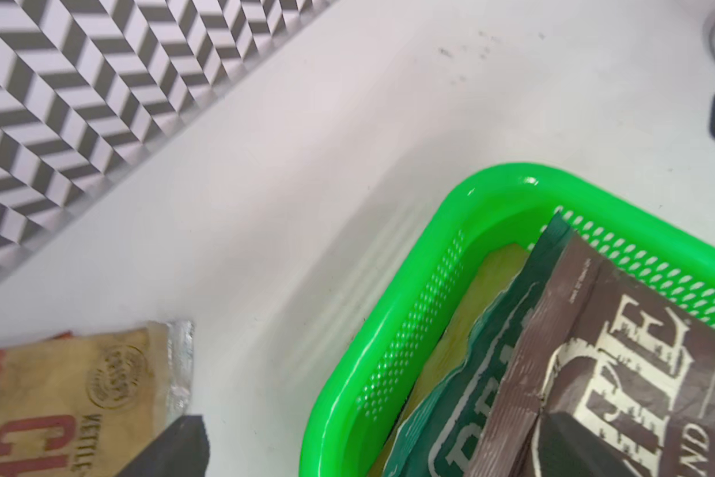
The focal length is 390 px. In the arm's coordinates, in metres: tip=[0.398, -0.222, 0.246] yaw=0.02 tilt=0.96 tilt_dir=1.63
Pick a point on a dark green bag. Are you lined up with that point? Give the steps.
Dark green bag: pixel (475, 372)
Spot straight below the gripper: (369, 421)
Gap right in the image ≈ 0.063 m
Gap up in the image ≈ 0.024 m
Image right, in the arm's axes = (cos(yaw), sin(yaw)) = (cos(0.02), sin(0.02)) = (1.000, 0.020)
Image up, in the arm's axes = (-sin(yaw), cos(yaw)) = (-0.020, 1.000)
Move = gap right × image right + gap up × image up = 0.063 × (1.000, 0.020) + 0.024 × (-0.020, 1.000) = (0.063, 0.025) m
New position = tip + move = (0.398, -0.222) + (0.063, 0.025) = (0.461, -0.197) m
Length of the move = √(0.063² + 0.025²) = 0.068 m
Lined up (within 0.02 m)? 0.068 ≥ 0.02, so no
